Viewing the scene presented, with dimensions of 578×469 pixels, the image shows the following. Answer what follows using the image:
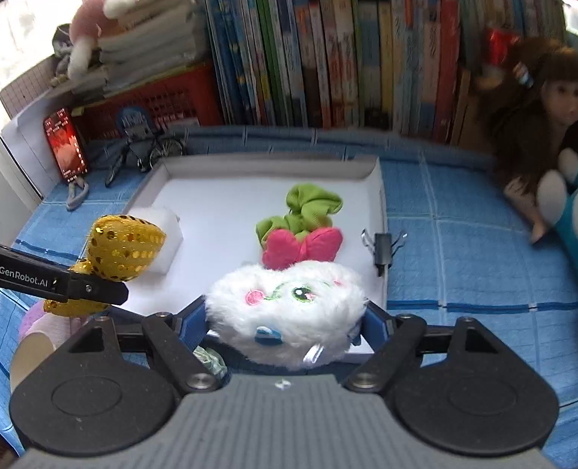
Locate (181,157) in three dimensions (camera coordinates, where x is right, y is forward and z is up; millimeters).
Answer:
(-151, 366, 109)

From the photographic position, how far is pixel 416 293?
231 millimetres

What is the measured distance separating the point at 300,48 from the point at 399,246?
31.0 cm

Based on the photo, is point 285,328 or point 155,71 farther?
point 155,71

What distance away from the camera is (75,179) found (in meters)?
0.45

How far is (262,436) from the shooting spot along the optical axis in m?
0.04

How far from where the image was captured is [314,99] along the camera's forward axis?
0.41 m

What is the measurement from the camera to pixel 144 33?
0.978 feet

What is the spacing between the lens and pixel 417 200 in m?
0.30

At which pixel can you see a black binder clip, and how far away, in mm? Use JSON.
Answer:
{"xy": [381, 249], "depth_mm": 227}

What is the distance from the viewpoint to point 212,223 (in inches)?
12.60

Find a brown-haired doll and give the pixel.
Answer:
[536,117]

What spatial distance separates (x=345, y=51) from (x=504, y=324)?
0.40 meters

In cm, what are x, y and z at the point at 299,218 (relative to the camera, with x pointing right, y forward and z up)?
(1.0, 25.4, 1.4)

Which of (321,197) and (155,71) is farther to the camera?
(155,71)

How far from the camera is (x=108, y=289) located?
0.17m

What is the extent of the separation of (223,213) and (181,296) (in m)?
0.11

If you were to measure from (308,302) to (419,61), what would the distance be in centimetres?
39.1

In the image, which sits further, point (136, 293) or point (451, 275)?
point (136, 293)
